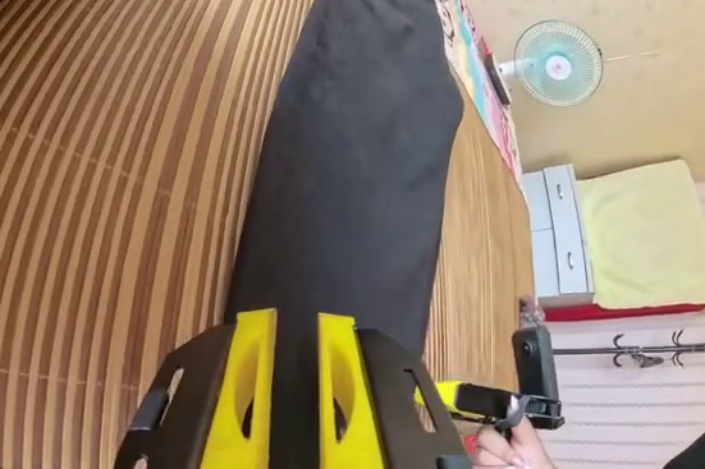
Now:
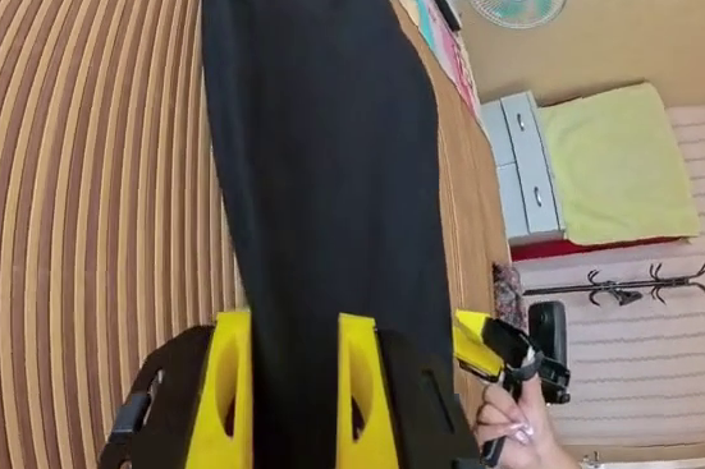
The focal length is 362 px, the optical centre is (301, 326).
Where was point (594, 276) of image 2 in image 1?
[619, 340]
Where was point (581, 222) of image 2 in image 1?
[609, 288]
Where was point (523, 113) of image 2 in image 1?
[563, 183]
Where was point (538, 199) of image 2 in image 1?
[570, 263]
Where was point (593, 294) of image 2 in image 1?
[616, 357]
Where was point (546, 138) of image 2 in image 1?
[582, 208]
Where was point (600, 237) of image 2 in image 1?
[627, 302]
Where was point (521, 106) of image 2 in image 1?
[561, 177]
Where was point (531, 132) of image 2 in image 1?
[568, 201]
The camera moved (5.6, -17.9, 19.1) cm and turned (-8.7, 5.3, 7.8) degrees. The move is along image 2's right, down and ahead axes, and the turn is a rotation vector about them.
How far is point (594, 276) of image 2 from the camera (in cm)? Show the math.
Same point in image 1: (619, 340)
Lens distortion: too large to triangulate
Depth ~ 218.7 cm
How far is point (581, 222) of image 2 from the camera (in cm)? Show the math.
Same point in image 1: (609, 288)
Lens distortion: too large to triangulate
Depth ~ 202.8 cm
